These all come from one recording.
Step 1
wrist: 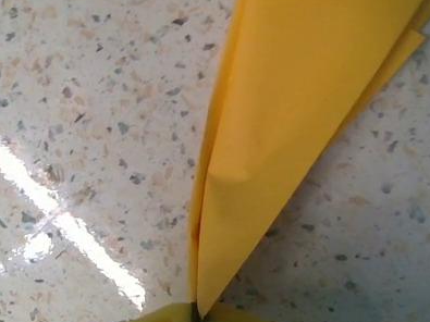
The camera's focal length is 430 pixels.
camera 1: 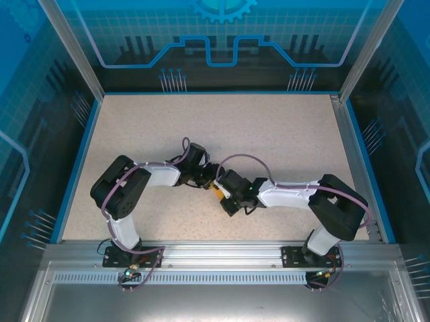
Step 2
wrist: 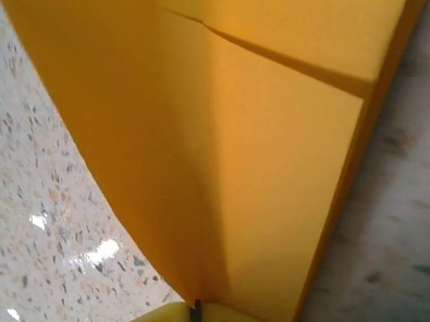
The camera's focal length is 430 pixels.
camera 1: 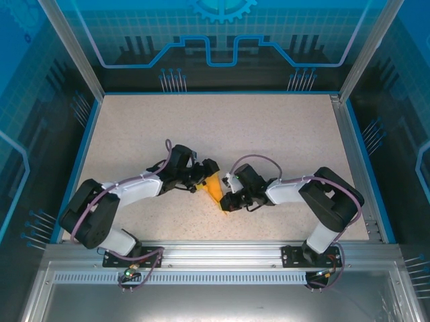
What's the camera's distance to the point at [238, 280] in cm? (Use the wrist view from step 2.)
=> 8.5 cm
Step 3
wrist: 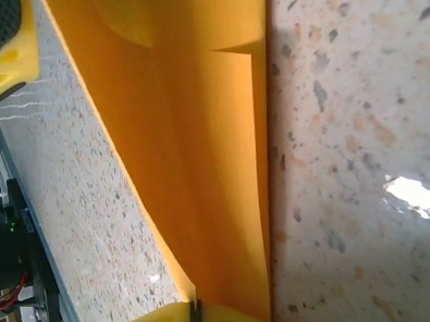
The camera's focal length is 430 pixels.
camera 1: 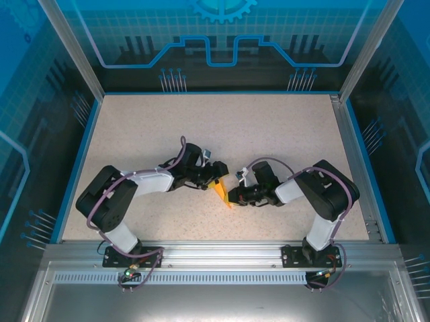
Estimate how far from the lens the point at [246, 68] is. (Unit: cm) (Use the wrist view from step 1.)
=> 9.5 cm
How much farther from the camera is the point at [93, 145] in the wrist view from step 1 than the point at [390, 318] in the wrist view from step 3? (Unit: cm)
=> 4.2 cm
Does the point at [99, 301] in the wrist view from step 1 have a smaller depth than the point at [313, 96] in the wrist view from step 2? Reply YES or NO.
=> NO
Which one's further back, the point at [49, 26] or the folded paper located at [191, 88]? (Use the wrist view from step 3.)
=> the point at [49, 26]
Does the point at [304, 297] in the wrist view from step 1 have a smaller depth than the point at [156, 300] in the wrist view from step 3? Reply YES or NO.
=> YES
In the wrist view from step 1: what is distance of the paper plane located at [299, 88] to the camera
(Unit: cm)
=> 9.4 cm
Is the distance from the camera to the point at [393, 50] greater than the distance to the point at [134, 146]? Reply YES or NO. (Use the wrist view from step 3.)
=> NO
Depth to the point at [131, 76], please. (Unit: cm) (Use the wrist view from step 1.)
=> 10.1 cm
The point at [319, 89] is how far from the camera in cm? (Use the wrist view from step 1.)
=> 9.3 cm
